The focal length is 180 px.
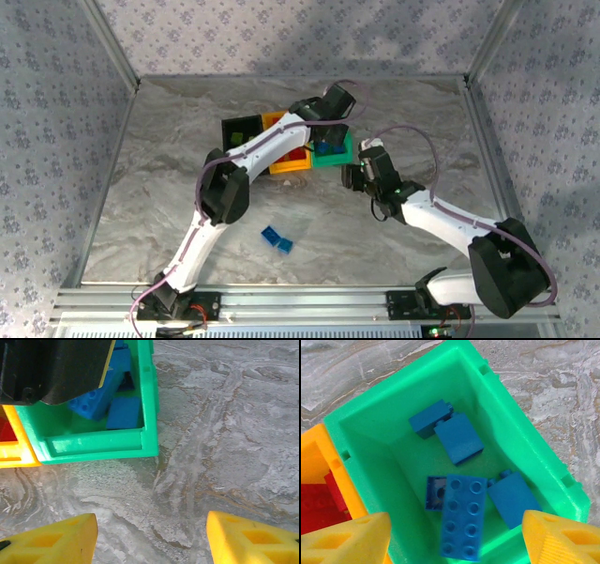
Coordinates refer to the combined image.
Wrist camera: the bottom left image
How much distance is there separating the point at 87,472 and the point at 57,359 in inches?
5.74

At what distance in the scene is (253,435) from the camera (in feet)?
0.65

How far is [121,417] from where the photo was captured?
7.44 inches

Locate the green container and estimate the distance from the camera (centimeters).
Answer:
[93,445], 17.4 centimeters

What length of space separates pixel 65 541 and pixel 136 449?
11.7 centimetres

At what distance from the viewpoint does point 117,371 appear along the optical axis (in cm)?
21.2

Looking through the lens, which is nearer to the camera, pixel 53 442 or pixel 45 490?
pixel 53 442

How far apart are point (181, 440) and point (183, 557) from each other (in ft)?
0.39

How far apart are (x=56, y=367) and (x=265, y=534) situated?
111 millimetres

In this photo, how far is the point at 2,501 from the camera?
0.679ft

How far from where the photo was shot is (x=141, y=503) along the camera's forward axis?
187 mm

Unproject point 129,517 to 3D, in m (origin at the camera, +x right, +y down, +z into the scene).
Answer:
(-0.021, 0.065, 0.183)

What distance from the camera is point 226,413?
21.3 centimetres

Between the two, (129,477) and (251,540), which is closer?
(251,540)

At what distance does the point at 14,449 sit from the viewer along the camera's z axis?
0.18 metres

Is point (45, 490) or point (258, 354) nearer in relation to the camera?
point (45, 490)

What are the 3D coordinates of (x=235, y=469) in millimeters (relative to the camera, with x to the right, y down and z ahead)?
(88, 18, 188)

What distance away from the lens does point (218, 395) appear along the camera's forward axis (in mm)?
224
